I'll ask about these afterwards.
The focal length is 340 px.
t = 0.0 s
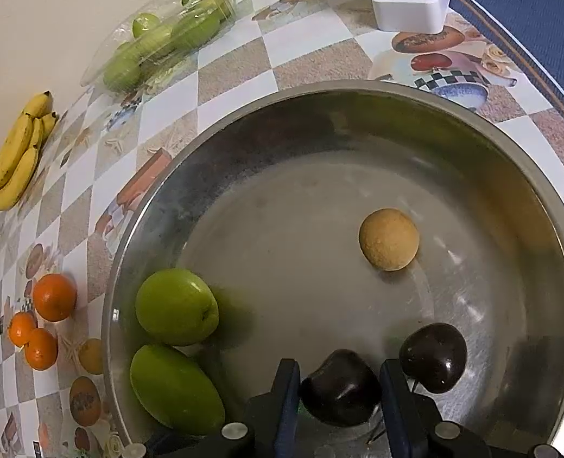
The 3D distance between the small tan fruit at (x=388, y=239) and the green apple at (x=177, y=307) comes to ten centimetres.
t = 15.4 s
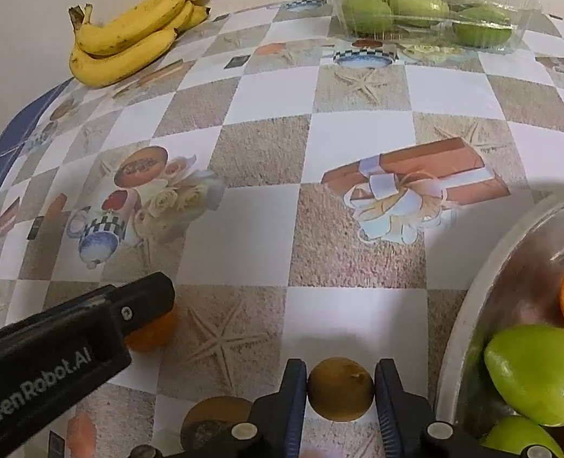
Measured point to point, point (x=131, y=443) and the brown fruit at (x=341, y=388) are twelve centimetres apart.
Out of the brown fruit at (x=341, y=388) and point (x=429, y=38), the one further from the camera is point (x=429, y=38).
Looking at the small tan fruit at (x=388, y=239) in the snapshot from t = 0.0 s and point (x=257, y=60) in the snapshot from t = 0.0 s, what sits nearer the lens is the small tan fruit at (x=388, y=239) in the snapshot from t = 0.0 s.
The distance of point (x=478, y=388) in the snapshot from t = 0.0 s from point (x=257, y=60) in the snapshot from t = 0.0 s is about twenty-seven centimetres.
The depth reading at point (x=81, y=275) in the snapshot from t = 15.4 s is twenty-one centimetres.
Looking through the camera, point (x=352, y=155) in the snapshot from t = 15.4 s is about nineteen centimetres away.
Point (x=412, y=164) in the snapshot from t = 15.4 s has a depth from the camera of eighteen centimetres.
